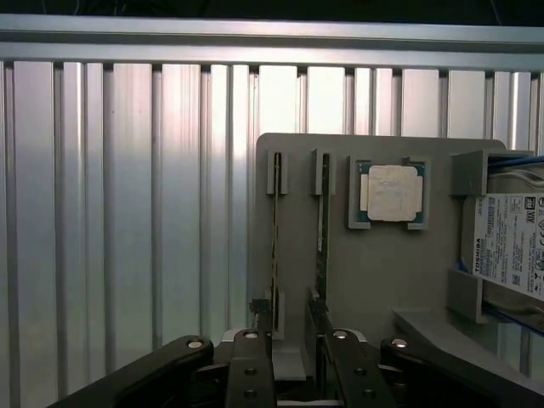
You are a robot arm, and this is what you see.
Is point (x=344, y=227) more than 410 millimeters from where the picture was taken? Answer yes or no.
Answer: no
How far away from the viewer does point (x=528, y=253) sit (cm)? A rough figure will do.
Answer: 20 centimeters
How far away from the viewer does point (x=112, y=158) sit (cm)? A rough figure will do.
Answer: 27 centimeters
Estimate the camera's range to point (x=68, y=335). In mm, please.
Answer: 276 millimeters
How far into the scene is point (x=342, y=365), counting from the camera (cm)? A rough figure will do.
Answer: 9 centimeters
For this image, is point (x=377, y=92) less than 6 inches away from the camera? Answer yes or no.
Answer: no
